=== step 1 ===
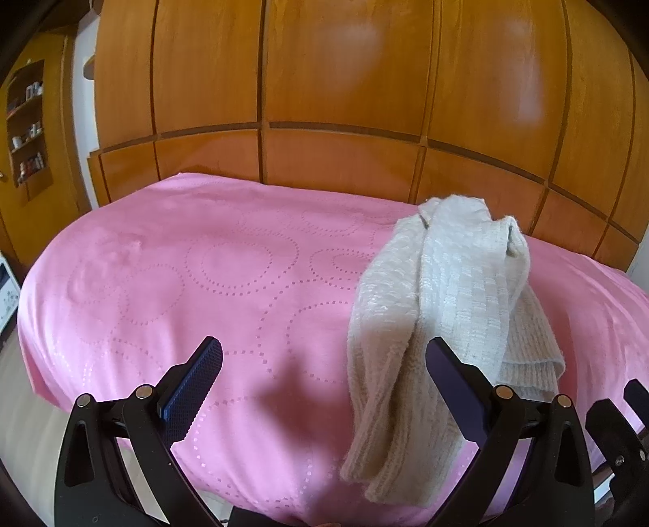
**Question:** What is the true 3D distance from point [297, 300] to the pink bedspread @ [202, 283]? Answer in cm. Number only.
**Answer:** 11.6

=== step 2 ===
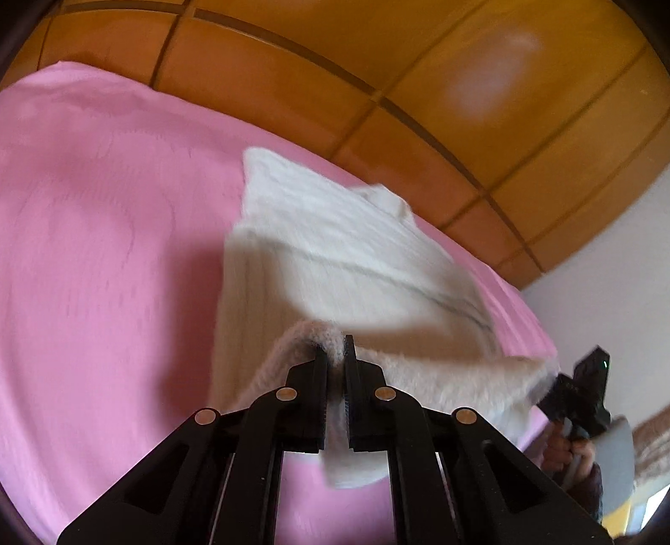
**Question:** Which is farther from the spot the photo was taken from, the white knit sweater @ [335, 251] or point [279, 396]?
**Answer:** white knit sweater @ [335, 251]

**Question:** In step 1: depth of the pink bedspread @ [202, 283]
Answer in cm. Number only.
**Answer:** 27.2

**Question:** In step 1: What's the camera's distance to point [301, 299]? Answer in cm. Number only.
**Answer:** 26.4

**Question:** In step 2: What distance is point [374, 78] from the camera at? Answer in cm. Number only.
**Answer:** 37.0

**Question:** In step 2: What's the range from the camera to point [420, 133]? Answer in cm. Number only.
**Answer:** 46.5

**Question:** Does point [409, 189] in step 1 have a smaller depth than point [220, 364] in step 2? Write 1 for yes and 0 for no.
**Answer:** 0

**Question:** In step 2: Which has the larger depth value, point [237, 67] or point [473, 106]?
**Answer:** point [473, 106]

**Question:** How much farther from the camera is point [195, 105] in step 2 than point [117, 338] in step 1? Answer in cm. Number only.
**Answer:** 12.0

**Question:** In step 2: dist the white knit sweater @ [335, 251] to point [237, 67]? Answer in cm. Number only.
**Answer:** 37.3

